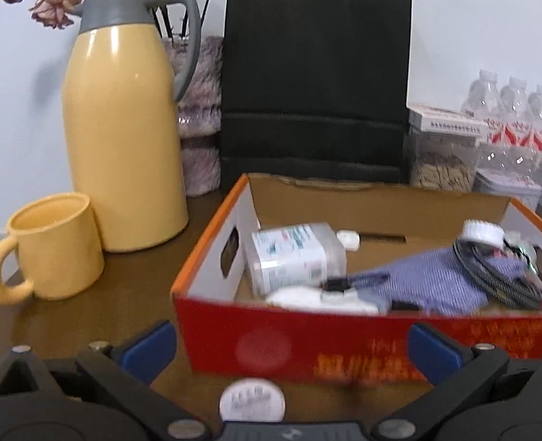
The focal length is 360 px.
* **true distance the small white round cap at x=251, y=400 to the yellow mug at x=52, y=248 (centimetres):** 22.2
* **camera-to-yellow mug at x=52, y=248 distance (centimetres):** 28.2
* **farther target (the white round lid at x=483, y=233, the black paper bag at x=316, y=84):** black paper bag
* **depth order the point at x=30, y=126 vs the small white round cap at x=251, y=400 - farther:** point at x=30, y=126
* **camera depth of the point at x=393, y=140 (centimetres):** 45.4
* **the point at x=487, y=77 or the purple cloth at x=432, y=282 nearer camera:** purple cloth at x=432, y=282
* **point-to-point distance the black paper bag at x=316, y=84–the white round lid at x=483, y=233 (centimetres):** 29.5
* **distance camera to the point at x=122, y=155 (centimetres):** 34.3
